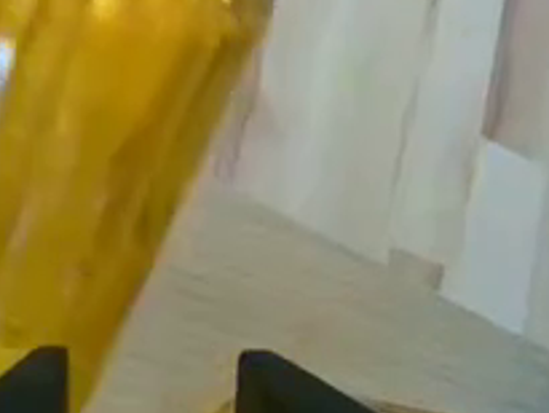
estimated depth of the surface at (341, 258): 8.7 inches
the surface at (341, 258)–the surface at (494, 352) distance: 2.0 inches
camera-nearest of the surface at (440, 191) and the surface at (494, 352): the surface at (494, 352)
